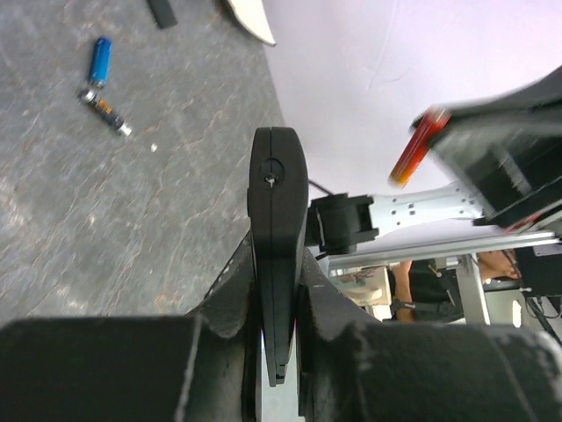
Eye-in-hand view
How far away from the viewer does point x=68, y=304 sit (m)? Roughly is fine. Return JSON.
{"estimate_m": 0.21}
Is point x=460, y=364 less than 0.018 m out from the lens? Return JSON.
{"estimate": false}
